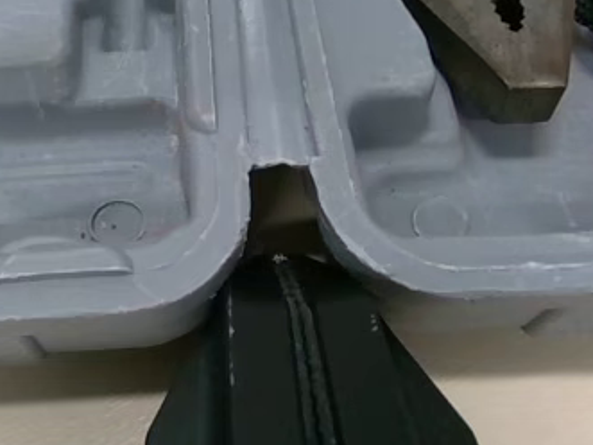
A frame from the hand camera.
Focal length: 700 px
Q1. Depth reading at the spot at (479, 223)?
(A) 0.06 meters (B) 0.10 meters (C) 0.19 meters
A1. (B)

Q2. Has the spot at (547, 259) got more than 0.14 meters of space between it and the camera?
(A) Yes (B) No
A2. (B)

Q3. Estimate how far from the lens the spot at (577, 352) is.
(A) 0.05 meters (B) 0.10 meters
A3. (B)

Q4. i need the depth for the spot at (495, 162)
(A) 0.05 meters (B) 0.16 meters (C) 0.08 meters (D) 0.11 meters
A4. (D)

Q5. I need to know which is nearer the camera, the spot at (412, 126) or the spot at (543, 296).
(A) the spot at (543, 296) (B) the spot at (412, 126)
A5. (A)

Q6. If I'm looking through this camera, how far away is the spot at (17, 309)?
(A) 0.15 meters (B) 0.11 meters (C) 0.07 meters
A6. (C)

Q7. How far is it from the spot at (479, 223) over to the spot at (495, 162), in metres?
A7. 0.01 meters.

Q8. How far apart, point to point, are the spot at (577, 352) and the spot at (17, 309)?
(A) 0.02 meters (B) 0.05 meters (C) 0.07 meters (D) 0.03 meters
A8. (C)

